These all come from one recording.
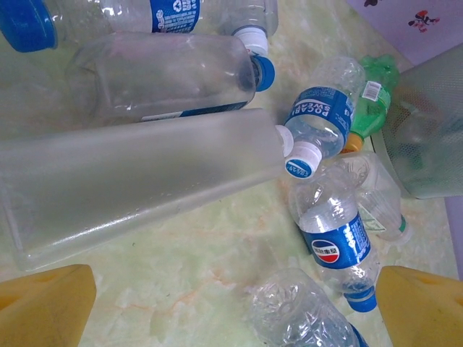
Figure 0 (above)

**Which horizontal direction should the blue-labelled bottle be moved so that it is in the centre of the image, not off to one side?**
Left.

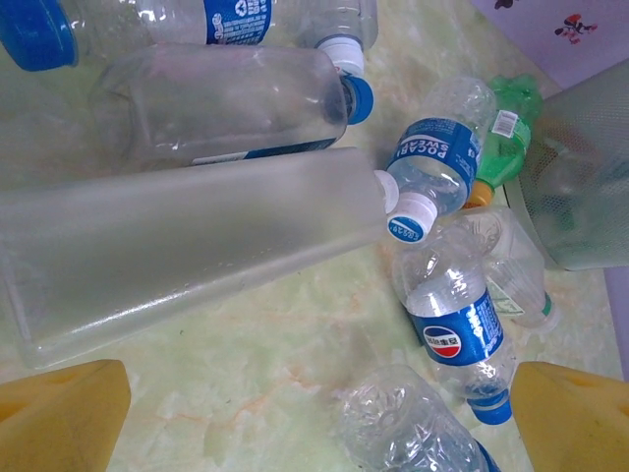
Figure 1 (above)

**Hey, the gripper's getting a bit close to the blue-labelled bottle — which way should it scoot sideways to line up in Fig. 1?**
Right.

